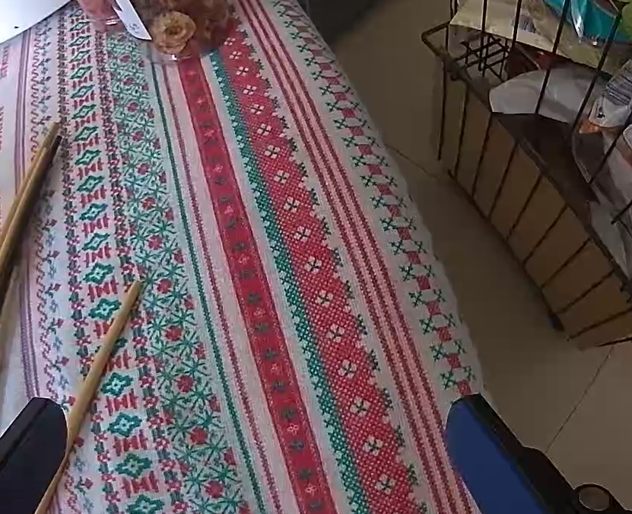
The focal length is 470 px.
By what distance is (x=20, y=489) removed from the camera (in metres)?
0.074

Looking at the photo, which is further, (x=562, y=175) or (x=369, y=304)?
(x=562, y=175)

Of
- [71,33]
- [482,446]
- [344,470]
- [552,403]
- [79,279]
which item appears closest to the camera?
[482,446]

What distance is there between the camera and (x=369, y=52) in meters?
0.617

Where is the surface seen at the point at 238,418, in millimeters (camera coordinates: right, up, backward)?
(-29, -62, -171)

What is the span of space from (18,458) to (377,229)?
0.502ft

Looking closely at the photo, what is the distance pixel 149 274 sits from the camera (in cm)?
19.8

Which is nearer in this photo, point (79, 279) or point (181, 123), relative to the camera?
point (79, 279)

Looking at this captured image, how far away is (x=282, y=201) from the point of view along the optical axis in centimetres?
20.1

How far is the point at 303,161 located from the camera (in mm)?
207

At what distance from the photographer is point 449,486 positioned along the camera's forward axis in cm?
14.9

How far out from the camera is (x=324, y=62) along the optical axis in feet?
0.764

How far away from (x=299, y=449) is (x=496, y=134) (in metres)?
0.291

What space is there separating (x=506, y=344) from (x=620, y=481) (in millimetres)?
227

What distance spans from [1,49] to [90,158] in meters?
0.171

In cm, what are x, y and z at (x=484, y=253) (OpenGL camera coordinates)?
(18.7, 0.5, -49.7)

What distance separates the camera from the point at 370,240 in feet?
0.620

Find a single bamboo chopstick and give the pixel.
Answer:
[74, 434]
